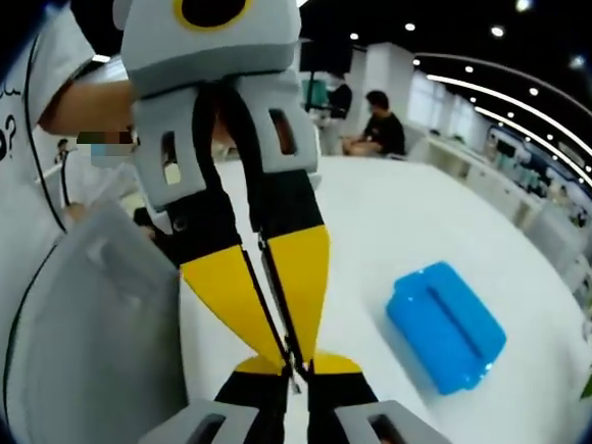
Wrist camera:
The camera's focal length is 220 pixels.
- Estimate the true distance between pixel (379, 78) and the container @ (447, 326). Round it. Reply in plain English.
- Between pixel (379, 78) and the container @ (447, 326), the distance is 4.0 m.
- Find the distance between the container @ (447, 326) and the camera. Round it. Reply in plain English.
- In camera coordinates, the container @ (447, 326) has a depth of 0.2 m.
- Are the camera and pixel (300, 330) separated by more than 0.03 m? Reply YES or NO.
- YES
- Which would the camera see as farther away: pixel (179, 379) or pixel (379, 78)? Reply in plain English.
- As for pixel (179, 379) and pixel (379, 78), the farther away is pixel (379, 78).
- What is the distance between pixel (454, 152) and pixel (432, 133), measured point to point? Round it. Reply in plain English.
- Pixel (454, 152) and pixel (432, 133) sit about 2.8 m from each other.
- Tell me by how much pixel (432, 133) is farther from the camera than pixel (454, 152). Round it. Reply in plain English.
- The distance from the camera to pixel (432, 133) exceeds that to pixel (454, 152) by 2.1 m.
